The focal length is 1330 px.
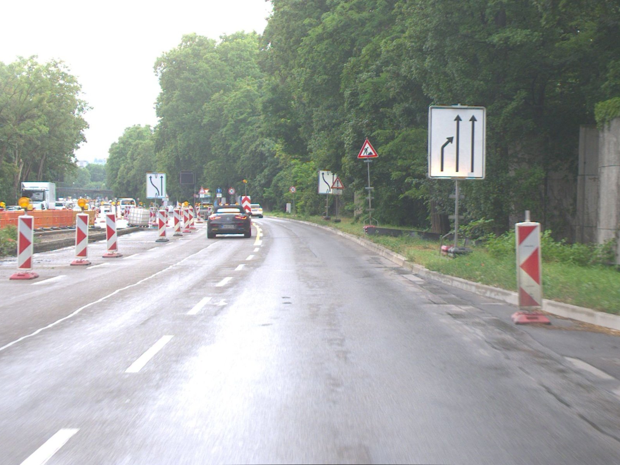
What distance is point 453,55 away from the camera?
124 ft

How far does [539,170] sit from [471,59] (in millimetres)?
3619

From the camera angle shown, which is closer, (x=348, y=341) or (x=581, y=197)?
(x=348, y=341)

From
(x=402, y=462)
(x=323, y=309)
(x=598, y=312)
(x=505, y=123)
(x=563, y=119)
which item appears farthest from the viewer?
(x=563, y=119)

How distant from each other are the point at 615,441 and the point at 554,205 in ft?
118

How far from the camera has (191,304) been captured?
766 inches

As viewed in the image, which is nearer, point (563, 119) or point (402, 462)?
point (402, 462)

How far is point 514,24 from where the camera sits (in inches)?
1477

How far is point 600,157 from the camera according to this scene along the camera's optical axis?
39352 mm

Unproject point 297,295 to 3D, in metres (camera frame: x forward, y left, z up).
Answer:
(21.43, 0.20, -1.00)

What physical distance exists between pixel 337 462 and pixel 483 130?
72.5 feet

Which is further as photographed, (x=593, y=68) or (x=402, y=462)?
(x=593, y=68)

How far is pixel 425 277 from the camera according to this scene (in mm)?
26370

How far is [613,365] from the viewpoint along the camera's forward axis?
1259cm

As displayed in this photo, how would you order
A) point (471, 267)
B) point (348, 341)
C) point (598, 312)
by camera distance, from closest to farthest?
point (348, 341), point (598, 312), point (471, 267)

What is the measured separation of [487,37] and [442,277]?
1119 cm

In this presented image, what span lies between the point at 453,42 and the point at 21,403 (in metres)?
28.3

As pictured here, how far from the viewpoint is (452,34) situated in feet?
124

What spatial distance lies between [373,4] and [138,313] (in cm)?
3852

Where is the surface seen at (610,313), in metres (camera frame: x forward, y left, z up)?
(16.30, -3.69, -0.99)

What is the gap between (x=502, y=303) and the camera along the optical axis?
19.8 m

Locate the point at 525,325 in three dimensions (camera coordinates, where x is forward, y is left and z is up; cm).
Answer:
(1642, -267, -115)

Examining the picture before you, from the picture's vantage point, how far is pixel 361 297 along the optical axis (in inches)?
833
